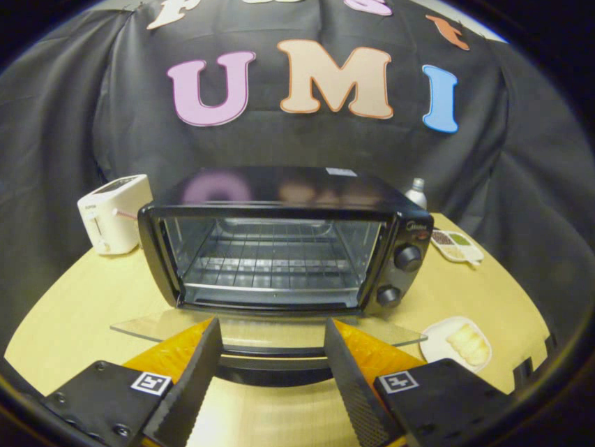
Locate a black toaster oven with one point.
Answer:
[279, 242]

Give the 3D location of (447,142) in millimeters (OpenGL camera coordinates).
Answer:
(555, 345, -655)

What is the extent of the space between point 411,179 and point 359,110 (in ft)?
1.081

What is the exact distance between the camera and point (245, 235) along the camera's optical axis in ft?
1.458

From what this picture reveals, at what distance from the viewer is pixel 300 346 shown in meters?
0.269

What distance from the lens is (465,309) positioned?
33.0 centimetres

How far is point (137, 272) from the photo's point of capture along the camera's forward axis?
36.2 centimetres

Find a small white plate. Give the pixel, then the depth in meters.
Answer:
(439, 336), 0.274 meters

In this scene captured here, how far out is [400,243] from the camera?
0.244 metres

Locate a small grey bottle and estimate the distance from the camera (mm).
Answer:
(417, 192), 474 mm

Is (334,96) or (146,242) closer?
(146,242)

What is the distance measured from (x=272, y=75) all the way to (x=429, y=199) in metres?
0.737

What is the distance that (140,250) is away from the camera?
0.422 m

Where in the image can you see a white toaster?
[113, 215]

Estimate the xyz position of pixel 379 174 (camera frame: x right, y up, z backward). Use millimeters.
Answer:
(283, 194, -732)

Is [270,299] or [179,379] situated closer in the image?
[179,379]

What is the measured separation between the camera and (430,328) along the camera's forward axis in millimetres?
289

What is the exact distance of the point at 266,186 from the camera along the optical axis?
0.946 ft

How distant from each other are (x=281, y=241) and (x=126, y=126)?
775 mm

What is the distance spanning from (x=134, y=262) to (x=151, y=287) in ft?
0.349

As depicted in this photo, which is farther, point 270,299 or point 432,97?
point 432,97
